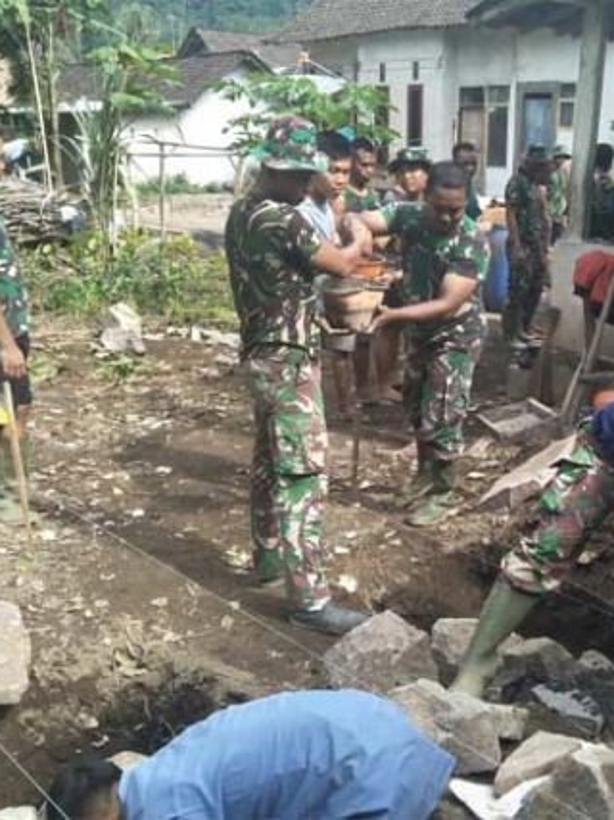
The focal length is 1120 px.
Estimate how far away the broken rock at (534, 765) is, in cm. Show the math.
Edge pixels: (494, 792), (564, 734)
Actual size: about 26.4 cm
Size in pixels = sqrt((564 - 494)^2 + (792 - 734)^2) = 91 px
Depth = focal length * actual size / size in pixels = 1120 * 26.4 / 91 = 324.9 cm
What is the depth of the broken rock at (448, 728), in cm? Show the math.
Edge pixels: (416, 679), (496, 769)
Actual size: about 36.0 cm
Size in pixels = sqrt((496 - 416)^2 + (769 - 679)^2) = 120 px
Depth = focal length * actual size / size in pixels = 1120 * 36.0 / 120 = 336.0 cm
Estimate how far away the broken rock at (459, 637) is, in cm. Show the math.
Edge pixels: (429, 638), (523, 638)
Actual size: about 35.8 cm
Size in pixels = 523 - 429 = 94 px
Depth = focal length * actual size / size in pixels = 1120 * 35.8 / 94 = 426.6 cm
